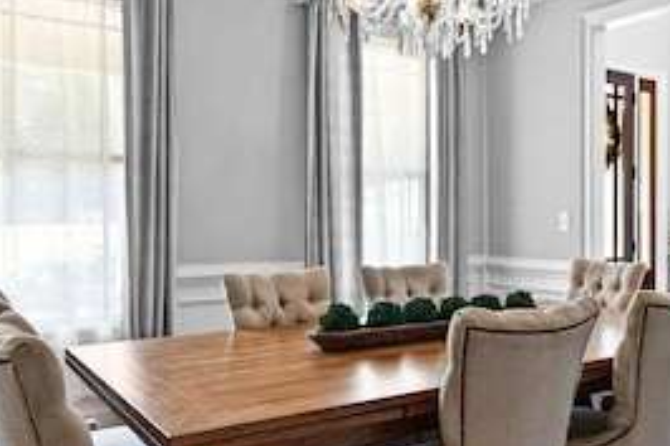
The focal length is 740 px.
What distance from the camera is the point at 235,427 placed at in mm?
1672

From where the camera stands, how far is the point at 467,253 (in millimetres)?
5285

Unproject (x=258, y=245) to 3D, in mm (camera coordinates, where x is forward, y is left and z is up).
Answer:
(4517, 435, -133)

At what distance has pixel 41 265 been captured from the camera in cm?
394

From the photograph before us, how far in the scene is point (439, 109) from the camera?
5.12 metres

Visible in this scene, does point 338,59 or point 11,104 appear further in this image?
point 338,59

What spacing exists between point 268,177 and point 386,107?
102cm

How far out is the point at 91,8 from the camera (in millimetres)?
4069

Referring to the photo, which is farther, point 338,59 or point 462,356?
point 338,59

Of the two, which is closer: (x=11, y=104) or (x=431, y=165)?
(x=11, y=104)

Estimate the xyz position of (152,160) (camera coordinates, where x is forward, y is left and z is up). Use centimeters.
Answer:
(407, 95, 34)

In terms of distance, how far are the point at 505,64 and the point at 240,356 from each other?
3495 millimetres

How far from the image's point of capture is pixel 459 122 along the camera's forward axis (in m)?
5.16

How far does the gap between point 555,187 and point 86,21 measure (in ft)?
9.79

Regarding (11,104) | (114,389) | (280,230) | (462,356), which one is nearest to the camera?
(462,356)

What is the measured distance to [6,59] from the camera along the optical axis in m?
3.87

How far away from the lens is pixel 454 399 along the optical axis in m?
1.73

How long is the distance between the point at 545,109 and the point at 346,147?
54.8 inches

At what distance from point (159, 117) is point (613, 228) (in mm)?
3972

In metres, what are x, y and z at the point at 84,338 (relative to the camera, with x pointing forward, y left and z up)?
(4.02, 1.27, -0.60)

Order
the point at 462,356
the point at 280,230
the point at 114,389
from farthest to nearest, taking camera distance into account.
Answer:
the point at 280,230
the point at 114,389
the point at 462,356

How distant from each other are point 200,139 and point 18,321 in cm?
253

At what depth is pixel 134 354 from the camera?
263cm
